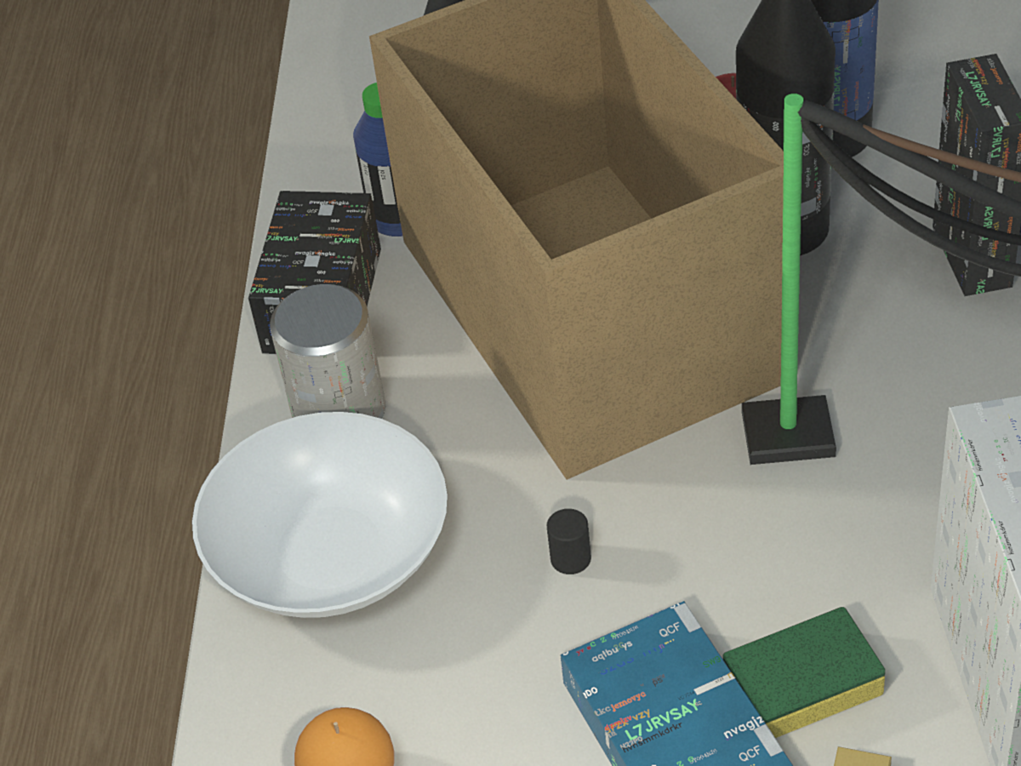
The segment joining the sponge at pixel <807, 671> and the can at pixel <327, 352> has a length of 0.42 meters.
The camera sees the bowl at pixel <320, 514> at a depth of 1.60 meters.
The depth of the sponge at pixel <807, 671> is 1.44 meters.
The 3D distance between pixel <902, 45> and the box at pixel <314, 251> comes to 0.58 meters.
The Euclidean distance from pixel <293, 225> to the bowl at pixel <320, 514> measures 0.26 meters.
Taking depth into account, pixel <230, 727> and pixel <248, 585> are 0.11 meters apart.
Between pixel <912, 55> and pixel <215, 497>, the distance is 0.76 meters.
